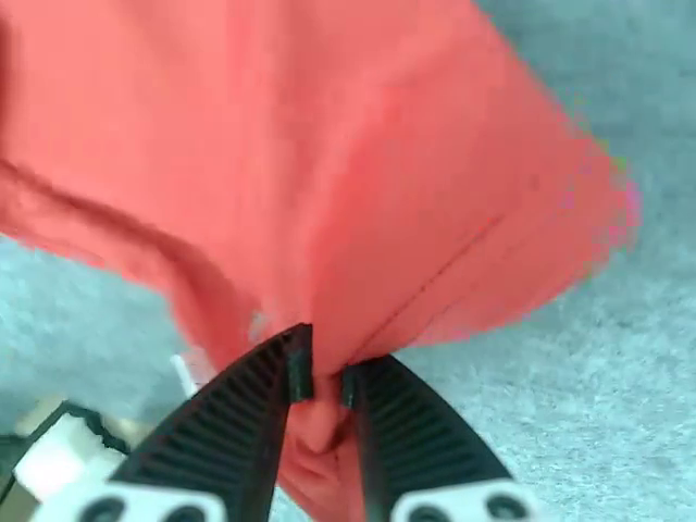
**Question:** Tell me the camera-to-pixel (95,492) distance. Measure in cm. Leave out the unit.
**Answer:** 7.1

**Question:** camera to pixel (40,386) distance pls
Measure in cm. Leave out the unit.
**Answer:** 24.2

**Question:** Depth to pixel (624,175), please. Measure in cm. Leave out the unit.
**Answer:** 14.3

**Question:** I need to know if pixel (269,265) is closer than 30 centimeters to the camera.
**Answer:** Yes.

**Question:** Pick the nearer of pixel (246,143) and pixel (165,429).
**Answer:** pixel (165,429)

